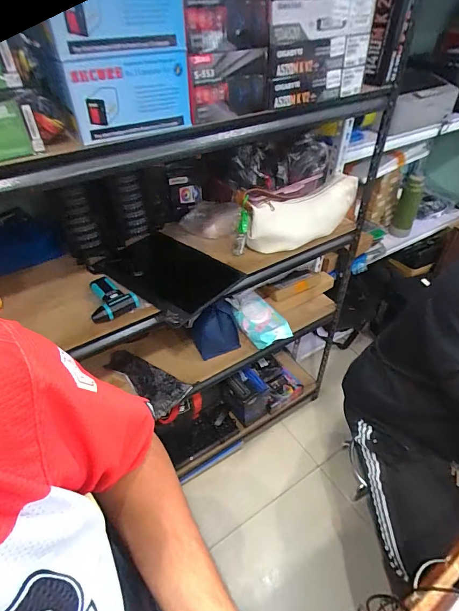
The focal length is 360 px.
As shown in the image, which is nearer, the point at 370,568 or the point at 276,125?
the point at 276,125

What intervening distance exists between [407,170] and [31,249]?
6.348 ft

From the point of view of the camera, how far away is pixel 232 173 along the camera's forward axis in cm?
118.5

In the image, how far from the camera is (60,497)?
223mm

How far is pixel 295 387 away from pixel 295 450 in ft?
0.906

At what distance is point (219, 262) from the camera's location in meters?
1.018

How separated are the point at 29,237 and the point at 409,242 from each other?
1741 mm

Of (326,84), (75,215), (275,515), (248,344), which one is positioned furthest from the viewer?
(275,515)

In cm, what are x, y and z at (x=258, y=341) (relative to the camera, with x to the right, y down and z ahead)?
(9.9, 12.1, 121.0)

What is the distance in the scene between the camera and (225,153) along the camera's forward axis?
1121mm

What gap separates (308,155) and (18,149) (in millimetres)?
888

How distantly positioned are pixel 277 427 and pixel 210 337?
776mm

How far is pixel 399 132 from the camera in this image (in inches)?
49.64

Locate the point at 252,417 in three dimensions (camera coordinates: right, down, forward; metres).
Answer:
(0.101, 0.493, 1.570)

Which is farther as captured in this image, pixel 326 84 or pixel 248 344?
pixel 248 344

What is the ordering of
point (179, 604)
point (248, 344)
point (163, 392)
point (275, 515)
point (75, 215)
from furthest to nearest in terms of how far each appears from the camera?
point (275, 515), point (248, 344), point (163, 392), point (75, 215), point (179, 604)

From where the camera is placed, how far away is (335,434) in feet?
5.320

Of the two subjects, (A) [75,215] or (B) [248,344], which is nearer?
(A) [75,215]

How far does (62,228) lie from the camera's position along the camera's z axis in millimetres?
1046

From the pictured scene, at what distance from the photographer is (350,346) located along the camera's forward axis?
2070mm

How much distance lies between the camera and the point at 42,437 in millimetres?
219

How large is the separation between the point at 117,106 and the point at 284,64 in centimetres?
34.1

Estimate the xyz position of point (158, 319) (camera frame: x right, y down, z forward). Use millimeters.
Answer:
(-172, 33, 860)
